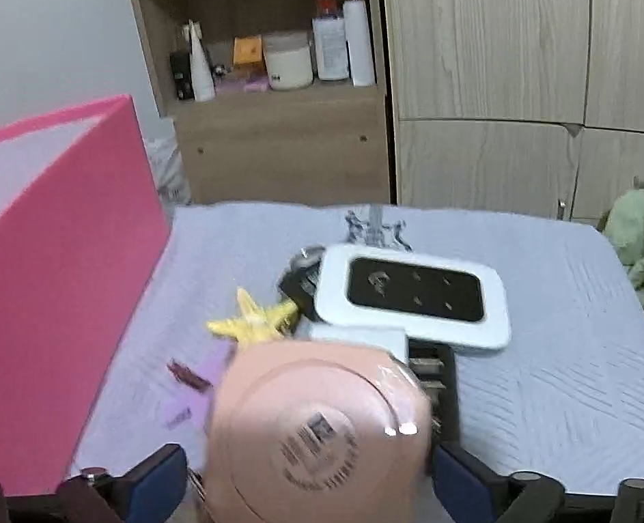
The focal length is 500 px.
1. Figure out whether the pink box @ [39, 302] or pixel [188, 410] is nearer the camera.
The pink box @ [39, 302]
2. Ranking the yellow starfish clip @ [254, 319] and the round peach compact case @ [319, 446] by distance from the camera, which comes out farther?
The yellow starfish clip
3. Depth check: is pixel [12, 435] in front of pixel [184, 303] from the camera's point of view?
Yes
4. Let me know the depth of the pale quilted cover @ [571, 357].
228 millimeters
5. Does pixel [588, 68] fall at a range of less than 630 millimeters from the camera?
No
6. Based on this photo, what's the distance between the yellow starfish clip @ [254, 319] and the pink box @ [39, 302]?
106 millimeters
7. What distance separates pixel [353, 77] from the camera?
1023 millimeters
